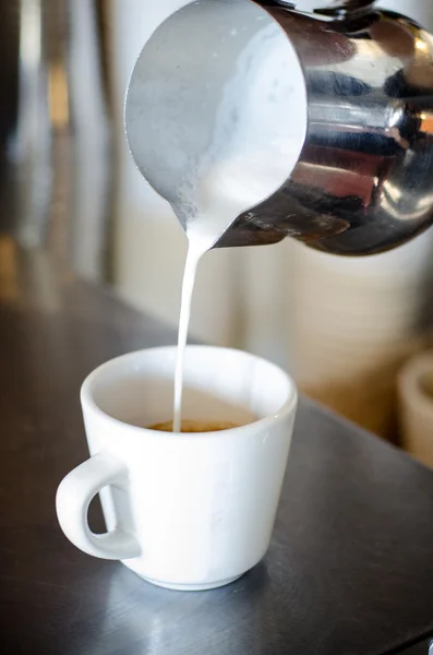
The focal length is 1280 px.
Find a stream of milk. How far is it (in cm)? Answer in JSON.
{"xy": [240, 159], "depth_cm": 50.3}
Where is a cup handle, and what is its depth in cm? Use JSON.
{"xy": [81, 501], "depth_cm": 44.8}
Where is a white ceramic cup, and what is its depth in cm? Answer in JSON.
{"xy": [181, 473], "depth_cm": 45.3}
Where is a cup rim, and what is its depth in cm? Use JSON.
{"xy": [189, 436], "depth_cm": 44.9}
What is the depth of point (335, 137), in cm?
45.4
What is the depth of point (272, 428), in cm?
46.2
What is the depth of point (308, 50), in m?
0.447
